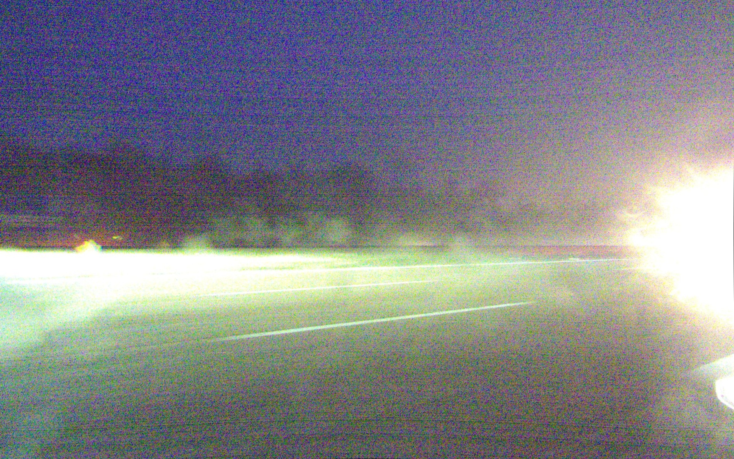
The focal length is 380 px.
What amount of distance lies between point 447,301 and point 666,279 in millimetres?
9587

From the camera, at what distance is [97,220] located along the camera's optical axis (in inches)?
848

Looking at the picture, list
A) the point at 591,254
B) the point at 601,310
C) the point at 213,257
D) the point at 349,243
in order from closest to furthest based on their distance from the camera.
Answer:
the point at 601,310, the point at 213,257, the point at 349,243, the point at 591,254

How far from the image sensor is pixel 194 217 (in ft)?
123

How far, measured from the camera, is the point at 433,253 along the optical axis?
18.2 meters

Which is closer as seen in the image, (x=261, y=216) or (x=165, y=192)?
(x=165, y=192)

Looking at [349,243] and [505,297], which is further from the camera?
[349,243]

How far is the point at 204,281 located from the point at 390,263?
327 inches

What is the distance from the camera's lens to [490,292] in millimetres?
9259

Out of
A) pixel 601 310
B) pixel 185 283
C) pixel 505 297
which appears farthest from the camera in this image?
pixel 185 283

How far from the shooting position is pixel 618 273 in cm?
1441

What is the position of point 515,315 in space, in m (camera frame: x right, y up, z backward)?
(2.64, -1.46, -6.84)

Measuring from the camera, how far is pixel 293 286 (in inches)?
374

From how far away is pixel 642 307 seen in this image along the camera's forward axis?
7.84 m

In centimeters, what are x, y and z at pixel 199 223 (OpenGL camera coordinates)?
(-1702, 86, -3762)

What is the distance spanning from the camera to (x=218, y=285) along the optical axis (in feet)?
31.0

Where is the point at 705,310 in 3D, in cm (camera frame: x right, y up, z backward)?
(670, -149, -752)

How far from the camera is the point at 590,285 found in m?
10.8

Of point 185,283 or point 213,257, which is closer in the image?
point 185,283

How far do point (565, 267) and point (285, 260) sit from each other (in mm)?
11544

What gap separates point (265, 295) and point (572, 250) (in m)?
21.8

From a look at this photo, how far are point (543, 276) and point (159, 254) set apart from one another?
12.8 meters

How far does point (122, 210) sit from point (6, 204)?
5022 millimetres
